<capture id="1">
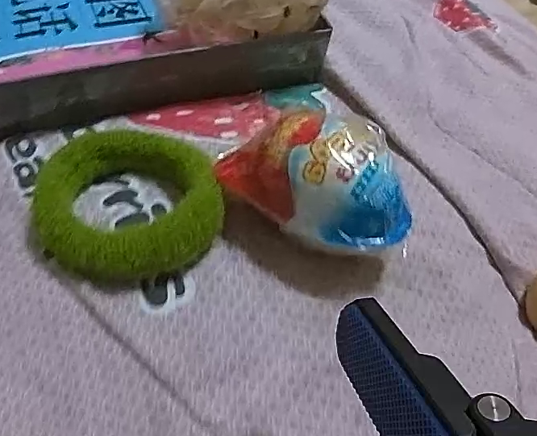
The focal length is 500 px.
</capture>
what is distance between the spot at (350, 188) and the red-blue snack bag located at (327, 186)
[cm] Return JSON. {"answer_cm": 0.9}
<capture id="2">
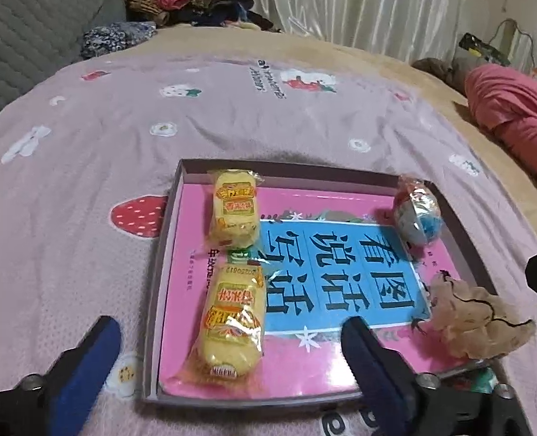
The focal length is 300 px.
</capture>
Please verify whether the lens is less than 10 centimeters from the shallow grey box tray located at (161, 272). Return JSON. {"answer": false}
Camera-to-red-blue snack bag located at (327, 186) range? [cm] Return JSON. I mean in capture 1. {"answer_cm": 17.4}
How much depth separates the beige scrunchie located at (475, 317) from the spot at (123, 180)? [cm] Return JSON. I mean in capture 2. {"answer_cm": 11.3}
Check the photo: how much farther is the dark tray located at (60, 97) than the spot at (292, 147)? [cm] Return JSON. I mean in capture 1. {"answer_cm": 4.0}
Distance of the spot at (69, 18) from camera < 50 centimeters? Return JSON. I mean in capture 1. {"answer": true}
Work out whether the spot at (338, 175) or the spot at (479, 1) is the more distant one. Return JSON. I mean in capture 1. {"answer": "spot at (479, 1)"}
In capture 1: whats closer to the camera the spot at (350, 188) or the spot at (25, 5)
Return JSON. {"answer": "spot at (350, 188)"}
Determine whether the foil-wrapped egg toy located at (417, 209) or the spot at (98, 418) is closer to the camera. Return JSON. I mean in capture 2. {"answer": "spot at (98, 418)"}
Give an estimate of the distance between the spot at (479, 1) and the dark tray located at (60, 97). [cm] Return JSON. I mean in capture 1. {"answer_cm": 39.1}
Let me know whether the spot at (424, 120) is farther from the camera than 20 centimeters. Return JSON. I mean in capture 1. {"answer": true}
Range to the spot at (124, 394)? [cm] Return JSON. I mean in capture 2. {"answer_cm": 15.0}
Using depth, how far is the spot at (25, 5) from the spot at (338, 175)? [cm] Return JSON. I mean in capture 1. {"answer_cm": 24.9}
